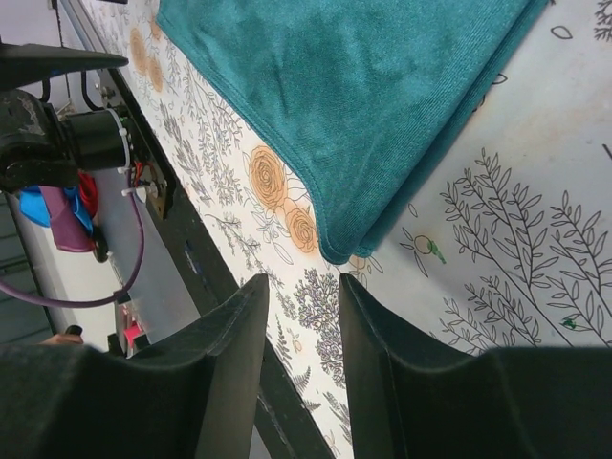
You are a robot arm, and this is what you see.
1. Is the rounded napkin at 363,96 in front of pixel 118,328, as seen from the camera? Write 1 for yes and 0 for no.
1
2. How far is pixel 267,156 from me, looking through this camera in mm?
224
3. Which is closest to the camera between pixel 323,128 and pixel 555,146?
pixel 555,146
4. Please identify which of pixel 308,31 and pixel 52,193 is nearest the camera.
pixel 308,31
